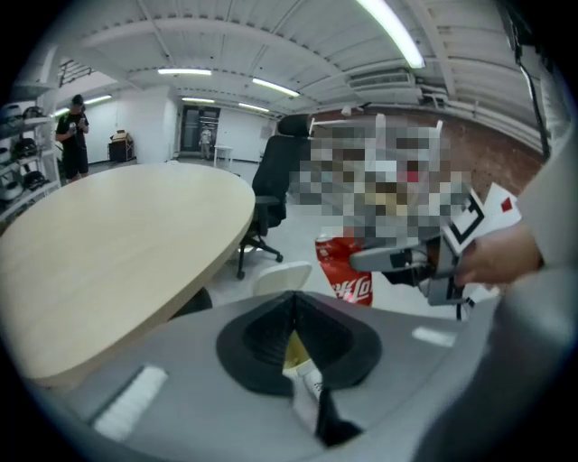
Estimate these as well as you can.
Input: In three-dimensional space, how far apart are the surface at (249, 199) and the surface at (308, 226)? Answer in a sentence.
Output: The distance of the surface at (249, 199) from the surface at (308, 226) is about 152.1 centimeters.
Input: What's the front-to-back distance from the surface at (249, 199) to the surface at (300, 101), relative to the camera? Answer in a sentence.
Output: The additional distance from the camera to the surface at (300, 101), beyond the surface at (249, 199), is 314.3 centimeters.
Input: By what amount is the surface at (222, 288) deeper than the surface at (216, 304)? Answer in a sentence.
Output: Seen from the camera, the surface at (222, 288) lies further off than the surface at (216, 304) by about 10.7 centimeters.
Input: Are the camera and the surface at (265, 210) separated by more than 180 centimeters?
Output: No.
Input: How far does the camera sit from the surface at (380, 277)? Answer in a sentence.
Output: From the viewpoint of this photo, the surface at (380, 277) is 119.9 centimeters away.
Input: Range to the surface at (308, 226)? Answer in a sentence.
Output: The z-distance from the camera to the surface at (308, 226) is 180.9 centimeters.
